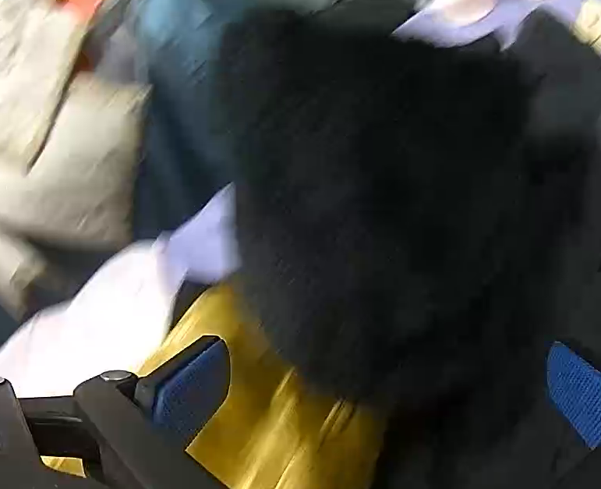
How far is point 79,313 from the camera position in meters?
0.581

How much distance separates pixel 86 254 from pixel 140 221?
0.089 m

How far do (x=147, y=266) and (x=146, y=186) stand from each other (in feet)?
0.811

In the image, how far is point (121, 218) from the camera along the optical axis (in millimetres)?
746

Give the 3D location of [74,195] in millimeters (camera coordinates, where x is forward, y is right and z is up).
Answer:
(705, -290, 58)

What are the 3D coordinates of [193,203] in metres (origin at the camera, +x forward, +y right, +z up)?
(0.851, -0.158, 0.058)

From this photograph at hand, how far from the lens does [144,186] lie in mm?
760

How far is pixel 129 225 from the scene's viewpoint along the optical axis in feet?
2.495

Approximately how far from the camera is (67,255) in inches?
30.08

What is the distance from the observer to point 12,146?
28.17 inches

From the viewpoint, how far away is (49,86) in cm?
70.6

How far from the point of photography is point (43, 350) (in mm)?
585

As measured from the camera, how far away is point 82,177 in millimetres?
700

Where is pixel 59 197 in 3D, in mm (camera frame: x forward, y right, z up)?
(703, -311, 55)
